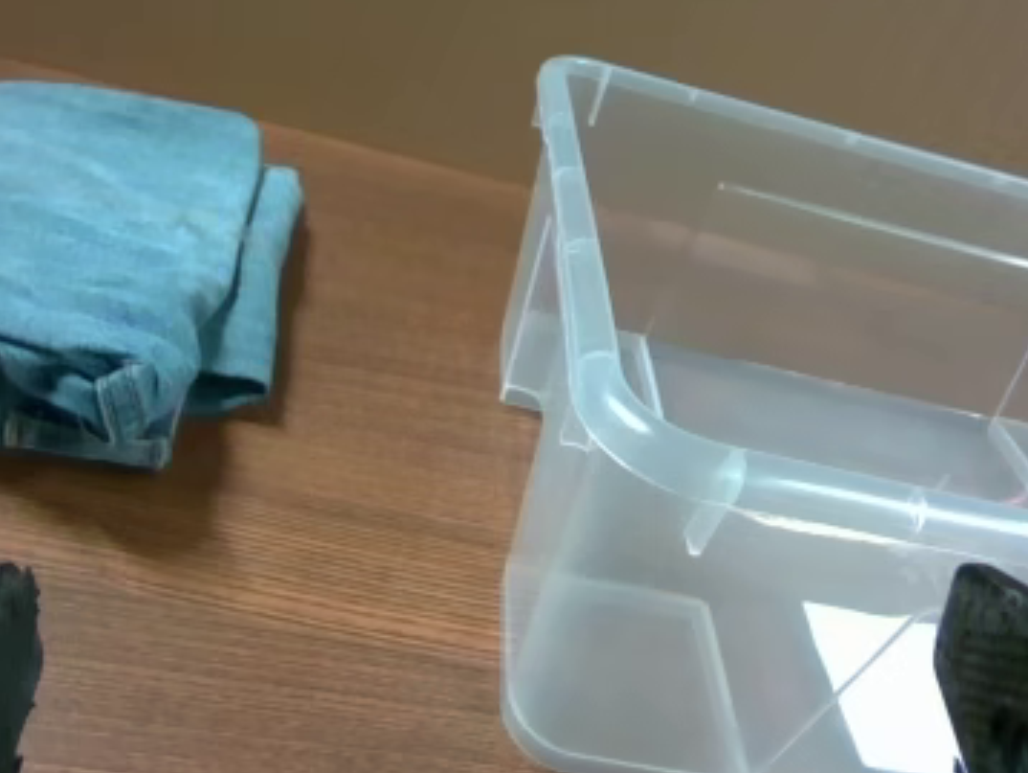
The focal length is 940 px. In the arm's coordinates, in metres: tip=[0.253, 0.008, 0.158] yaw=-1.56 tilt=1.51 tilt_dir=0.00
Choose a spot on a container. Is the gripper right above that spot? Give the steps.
Container: at (874, 360)
Spot straight below the gripper: below the picture
Error right in the picture ≈ 0.246 m
Error up in the picture ≈ 0.345 m
Picture right, in the arm's axes = (cos(yaw), sin(yaw)) = (cos(-1.56), sin(-1.56)) = (0.011, -1.000)
Picture up, in the arm's axes = (-sin(yaw), cos(yaw)) = (1.000, 0.011)
Move = error right · picture right + error up · picture up = 0.246 · (0.011, -1.000) + 0.345 · (1.000, 0.011) = (0.348, -0.242) m
Goal = tip + move = (0.253, 0.008) + (0.348, -0.242) = (0.601, -0.234) m
Length of the move = √(0.348² + (-0.242)²) = 0.424 m
Lined up (within 0.02 m)? 0.424 ≥ 0.02, so no
